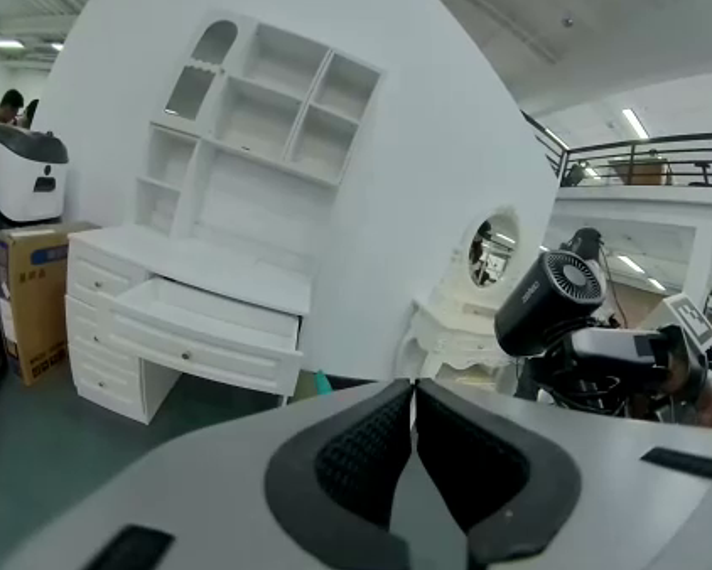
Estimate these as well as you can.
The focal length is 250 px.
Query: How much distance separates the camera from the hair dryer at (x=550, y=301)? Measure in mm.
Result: 166mm
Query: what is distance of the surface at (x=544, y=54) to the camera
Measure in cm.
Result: 259.4cm
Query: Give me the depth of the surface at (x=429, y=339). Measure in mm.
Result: 1406mm
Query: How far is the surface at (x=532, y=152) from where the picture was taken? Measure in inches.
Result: 59.9in
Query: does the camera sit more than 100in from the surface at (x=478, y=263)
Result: no
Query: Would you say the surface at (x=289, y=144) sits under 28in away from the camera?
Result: no
